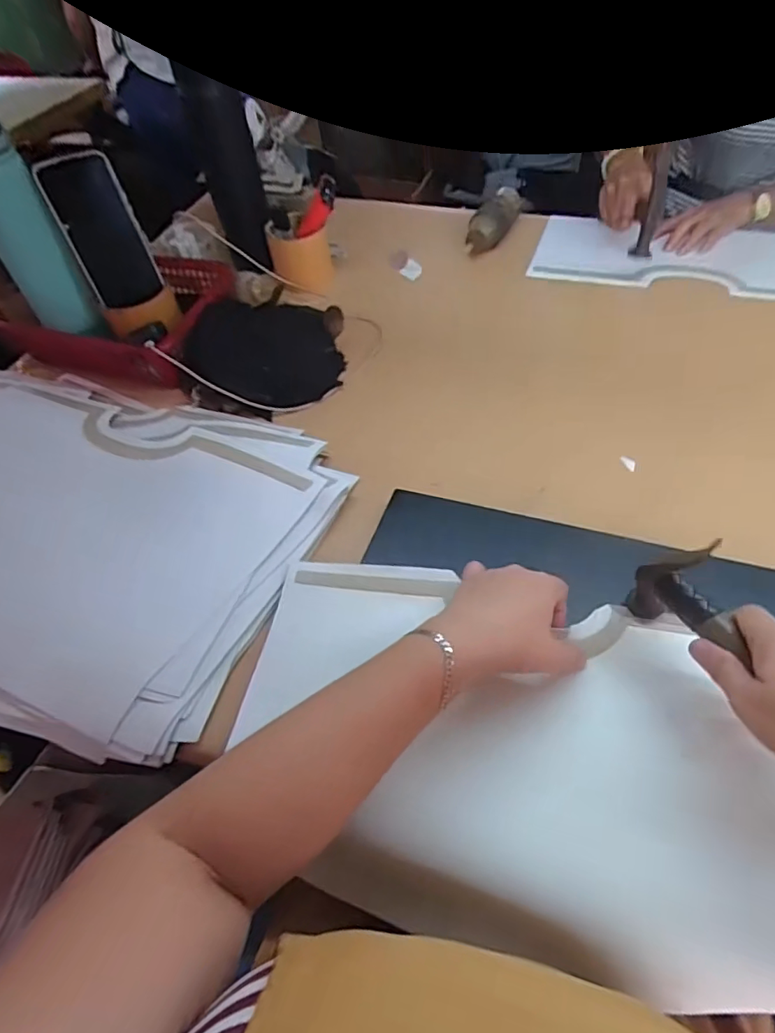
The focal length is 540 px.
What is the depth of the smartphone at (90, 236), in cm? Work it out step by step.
Edges: (62, 151), (140, 305)
Actual span across the view ≈ 19.3 cm
Apparent span = √((140 - 62)² + (305 - 151)²) = 173 px
Distance = focal length × actual span / apparent span = 540 × 19.3 / 173 = 60.2 cm
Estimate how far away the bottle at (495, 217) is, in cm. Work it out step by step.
Edges: (515, 190), (469, 254)
Actual span across the view ≈ 11.6 cm
Apparent span = √((515 - 469)² + (254 - 190)²) = 79 px
Distance = focal length × actual span / apparent span = 540 × 11.6 / 79 = 79.3 cm
